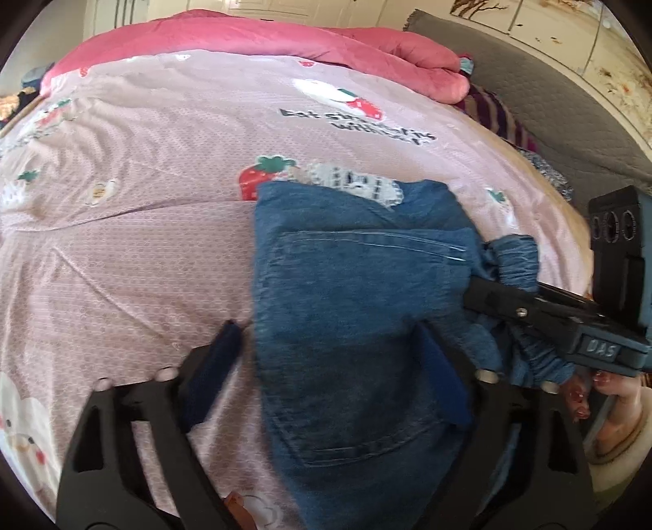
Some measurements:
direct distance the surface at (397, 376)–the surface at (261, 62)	578 millimeters
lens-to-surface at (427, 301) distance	107 millimeters
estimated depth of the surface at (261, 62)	395 millimeters
